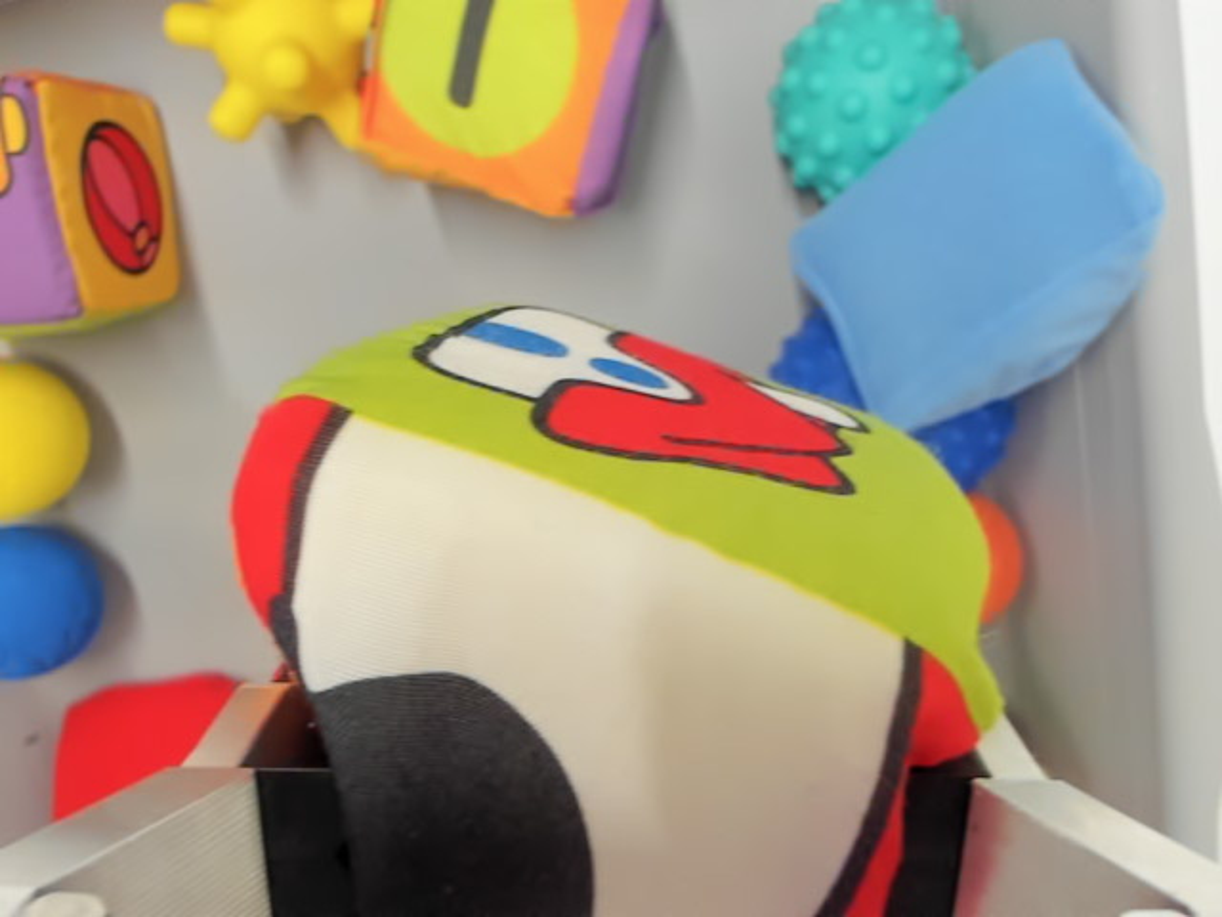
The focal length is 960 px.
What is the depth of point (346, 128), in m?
0.33
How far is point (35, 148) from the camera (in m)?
0.30
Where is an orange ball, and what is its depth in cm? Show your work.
Location: (1007, 553)
Endpoints: (994, 502), (1006, 608)
Apparent size = √((1006 - 994)² + (608 - 502)²) = 107 px
Physical size ≈ 4.1 cm
Depth = focal length × physical size / apparent size = 960 × 4.1 / 107 = 36.8 cm
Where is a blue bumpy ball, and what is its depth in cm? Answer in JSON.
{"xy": [867, 71], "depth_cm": 31.0}
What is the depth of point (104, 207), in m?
0.33
